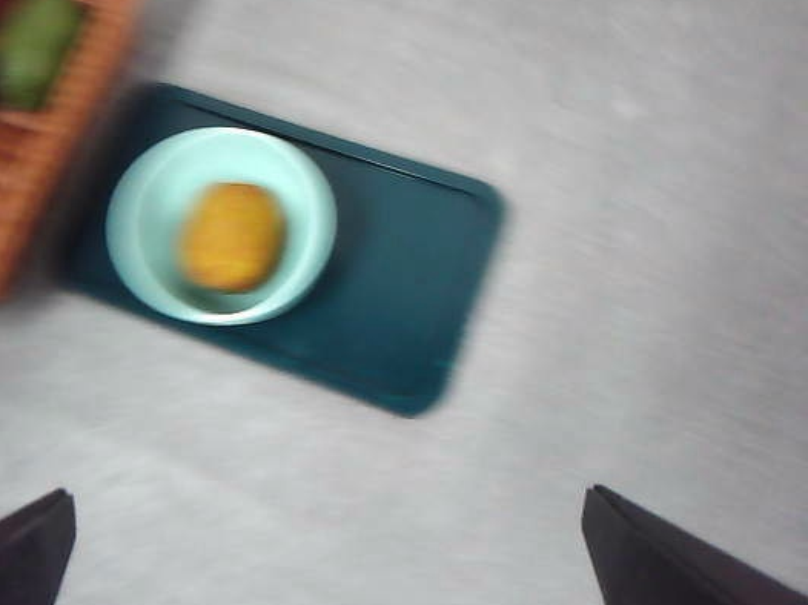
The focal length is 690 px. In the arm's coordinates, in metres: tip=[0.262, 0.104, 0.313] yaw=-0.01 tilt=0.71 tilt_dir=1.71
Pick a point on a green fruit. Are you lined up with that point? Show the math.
Green fruit: pixel (33, 45)
Where the gripper would land, going straight down: (390, 560)
Offset right in the image ≈ -0.212 m
Offset up in the image ≈ 0.301 m
Image right, in the arm's axes = (cos(yaw), sin(yaw)) = (cos(-0.01), sin(-0.01)) = (1.000, -0.010)
Image up, in the arm's axes = (-sin(yaw), cos(yaw)) = (0.010, 1.000)
Move = offset right · image right + offset up · image up = -0.212 · (1.000, -0.010) + 0.301 · (0.010, 1.000) = (-0.209, 0.303) m
New position = tip + move = (0.262, 0.104) + (-0.209, 0.303) = (0.053, 0.407) m
Length of the move = √((-0.209)² + 0.303²) = 0.368 m
Lined up (within 0.02 m)? 0.368 ≥ 0.02, so no
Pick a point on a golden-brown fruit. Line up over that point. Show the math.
Golden-brown fruit: pixel (234, 235)
Where the gripper would land, going straight down: (390, 560)
Offset right in the image ≈ -0.084 m
Offset up in the image ≈ 0.175 m
Image right, in the arm's axes = (cos(yaw), sin(yaw)) = (cos(-0.01), sin(-0.01)) = (1.000, -0.010)
Image up, in the arm's axes = (-sin(yaw), cos(yaw)) = (0.010, 1.000)
Move = offset right · image right + offset up · image up = -0.084 · (1.000, -0.010) + 0.175 · (0.010, 1.000) = (-0.082, 0.176) m
New position = tip + move = (0.262, 0.104) + (-0.082, 0.176) = (0.180, 0.280) m
Length of the move = √((-0.082)² + 0.176²) = 0.194 m
Lined up already (within 0.02 m)? 0.194 ≥ 0.02, so no
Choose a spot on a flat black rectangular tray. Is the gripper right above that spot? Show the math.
Flat black rectangular tray: pixel (392, 300)
Where the gripper would land, going straight down: (390, 560)
Offset right in the image ≈ 0.004 m
Offset up in the image ≈ 0.155 m
Image right, in the arm's axes = (cos(yaw), sin(yaw)) = (cos(-0.01), sin(-0.01)) = (1.000, -0.010)
Image up, in the arm's axes = (-sin(yaw), cos(yaw)) = (0.010, 1.000)
Move = offset right · image right + offset up · image up = 0.004 · (1.000, -0.010) + 0.155 · (0.010, 1.000) = (0.006, 0.155) m
New position = tip + move = (0.262, 0.104) + (0.006, 0.155) = (0.268, 0.259) m
Length of the move = √(0.006² + 0.155²) = 0.155 m
Lined up (within 0.02 m)? 0.155 ≥ 0.02, so no
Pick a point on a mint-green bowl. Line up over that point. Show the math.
Mint-green bowl: pixel (148, 223)
Where the gripper would land, going straight down: (390, 560)
Offset right in the image ≈ -0.137 m
Offset up in the image ≈ 0.187 m
Image right, in the arm's axes = (cos(yaw), sin(yaw)) = (cos(-0.01), sin(-0.01)) = (1.000, -0.010)
Image up, in the arm's axes = (-sin(yaw), cos(yaw)) = (0.010, 1.000)
Move = offset right · image right + offset up · image up = -0.137 · (1.000, -0.010) + 0.187 · (0.010, 1.000) = (-0.135, 0.188) m
New position = tip + move = (0.262, 0.104) + (-0.135, 0.188) = (0.127, 0.292) m
Length of the move = √((-0.135)² + 0.188²) = 0.231 m
Lined up already (within 0.02 m)? 0.231 ≥ 0.02, so no
